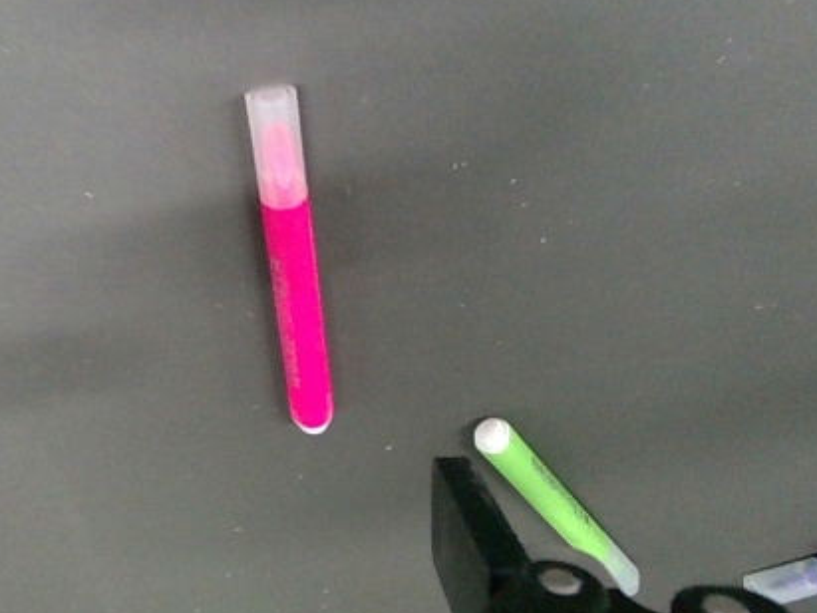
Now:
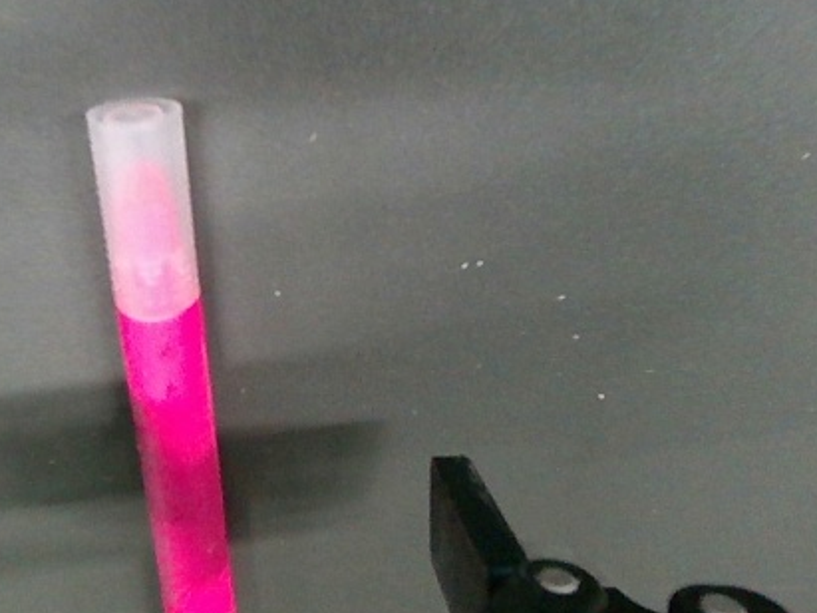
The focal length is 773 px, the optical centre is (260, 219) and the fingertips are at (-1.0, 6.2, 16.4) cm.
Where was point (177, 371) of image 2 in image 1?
[295, 238]
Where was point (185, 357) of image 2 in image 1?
[301, 228]
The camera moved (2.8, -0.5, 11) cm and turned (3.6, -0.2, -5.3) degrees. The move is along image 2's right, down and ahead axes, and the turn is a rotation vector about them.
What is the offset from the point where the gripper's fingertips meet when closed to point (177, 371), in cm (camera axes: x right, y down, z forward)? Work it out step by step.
Match in image 1: (295, 238)
Lens distortion: small
Corrected for the turn = (295, 238) rotated by (-3.6, 0.2, 5.3) degrees = (294, 290)
Parallax in x = 294 − 177 = 117 px
Pixels from centre = 294 − 260 = 34 px
Depth = (focal length × move right − pixels from centre × move ahead) ÷ parallax = (773 × 2.8 − 34 × 11) ÷ 117 = (2164.4 − 374) ÷ 117 = 1790.4 ÷ 117 = 15.3 cm
Right of the camera = (x − centre x) × depth ÷ focal length = (177 − 260) × 15.3 ÷ 773 = -1.6 cm
Down from the camera = (y − centre y) × depth ÷ focal length = (371 − 219) × 15.3 ÷ 773 = 3.0 cm
Offset = (right, down, depth) − fingertips = (-1.6, 3.0, 15.3) − (-1.0, 6.2, 16.4) = (-0.6, -3.2, -1.1) cm
Would the fingertips close on that exact spot? no
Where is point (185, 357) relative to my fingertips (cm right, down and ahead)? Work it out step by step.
Match in image 1: (301, 228)
Lens distortion: small
Corrected for the turn = (301, 228) rotated by (-3.6, 0.2, 5.3) degrees = (301, 281)
Parallax in x = 301 − 185 = 116 px
Pixels from centre = 301 − 260 = 41 px
Depth = (focal length × move right − pixels from centre × move ahead) ÷ parallax = (773 × 2.8 − 41 × 11) ÷ 116 = (2164.4 − 451) ÷ 116 = 1713.4 ÷ 116 = 14.8 cm
Right of the camera = (x − centre x) × depth ÷ focal length = (185 − 260) × 14.8 ÷ 773 = -1.4 cm
Down from the camera = (y − centre y) × depth ÷ focal length = (357 − 219) × 14.8 ÷ 773 = 2.6 cm
Offset = (right, down, depth) − fingertips = (-1.4, 2.6, 14.8) − (-1.0, 6.2, 16.4) = (-0.4, -3.6, -1.6) cm
Would the fingertips close on that exact spot? no
